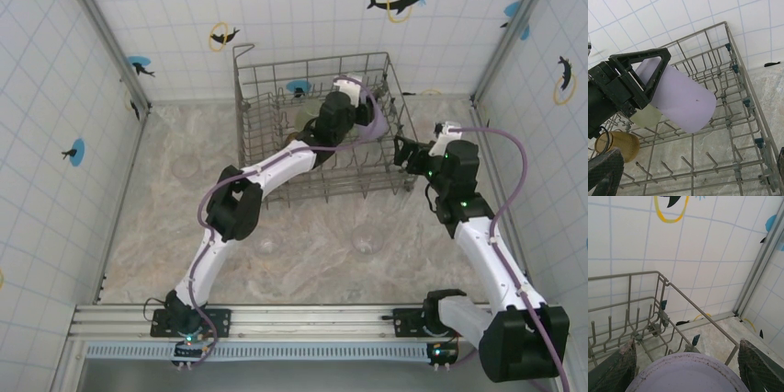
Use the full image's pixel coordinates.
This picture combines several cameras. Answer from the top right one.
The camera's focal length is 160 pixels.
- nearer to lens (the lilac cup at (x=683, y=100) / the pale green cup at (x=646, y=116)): The lilac cup
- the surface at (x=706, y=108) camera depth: 0.246 m
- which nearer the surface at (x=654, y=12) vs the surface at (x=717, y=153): The surface at (x=717, y=153)
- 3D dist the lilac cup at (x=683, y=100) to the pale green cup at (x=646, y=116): 0.205 m
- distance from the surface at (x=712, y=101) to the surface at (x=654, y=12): 0.337 m
